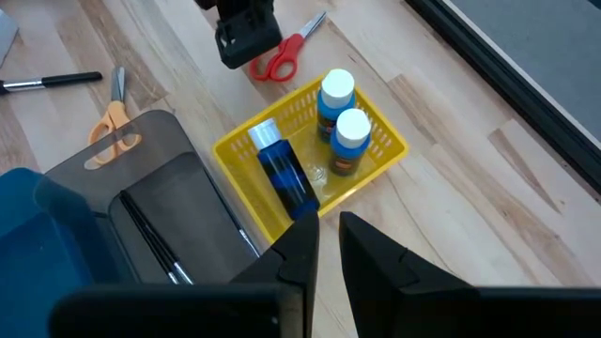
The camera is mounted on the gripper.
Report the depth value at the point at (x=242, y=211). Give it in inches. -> 12.8
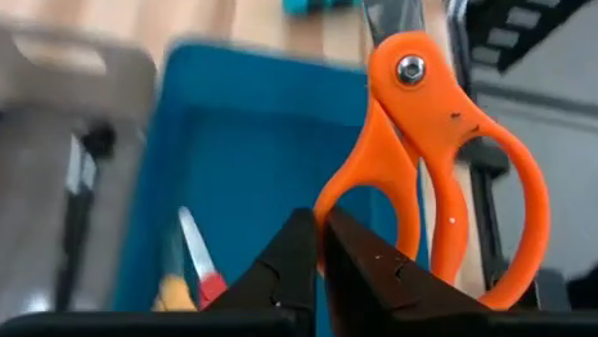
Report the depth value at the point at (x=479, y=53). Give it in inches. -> 26.3
